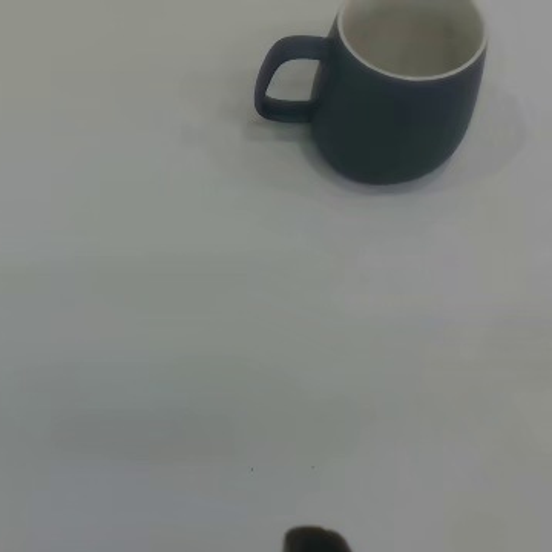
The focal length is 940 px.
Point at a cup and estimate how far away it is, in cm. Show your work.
Location: (396, 88)
Opposite edges: (255, 92), (477, 92)
Size in the image = 477 - 255 = 222 px
True size: about 12.8 cm
Depth = focal length * true size / size in the image = 940 * 12.8 / 222 = 54.2 cm
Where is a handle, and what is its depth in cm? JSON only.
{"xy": [296, 46], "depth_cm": 53.9}
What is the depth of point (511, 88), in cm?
59.5
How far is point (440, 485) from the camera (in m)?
0.489
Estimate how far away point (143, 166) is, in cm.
57.8
